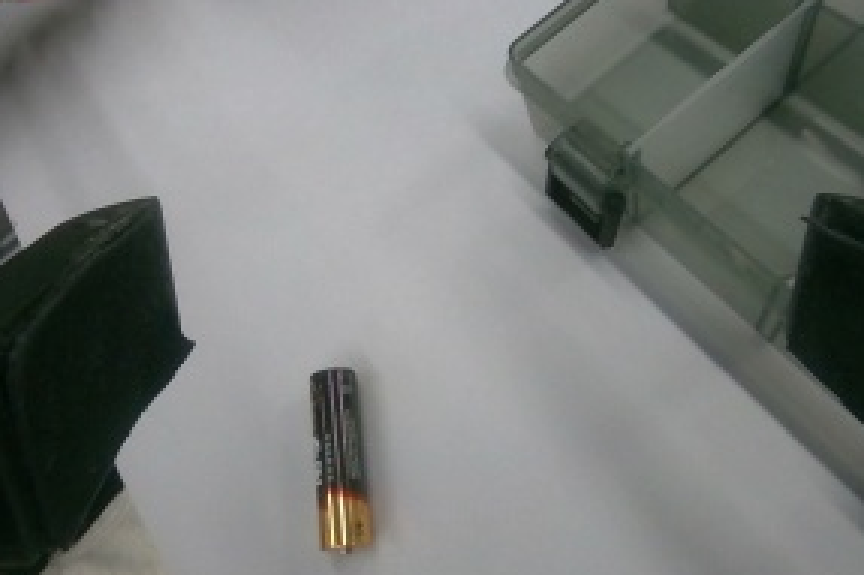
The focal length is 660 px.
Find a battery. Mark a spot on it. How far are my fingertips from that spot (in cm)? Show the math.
Where the fingertips would meet: at (484, 272), depth ~ 11.2 cm
Battery: at (332, 383), depth ~ 19.1 cm
Ahead = object depth - fingertip depth = 19.1 - 11.2 = 7.9 cm
Right of the fingertips ~ -3.8 cm
Down from the fingertips ~ 3.7 cm
Straight-line distance = sqrt(ahead**2 + right**2 + down**2) = sqrt(7.9**2 + (-3.8)**2 + 3.7**2) = 9.5 cm
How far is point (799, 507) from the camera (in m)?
0.16
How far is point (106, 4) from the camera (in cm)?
31.6
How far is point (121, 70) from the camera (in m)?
0.29
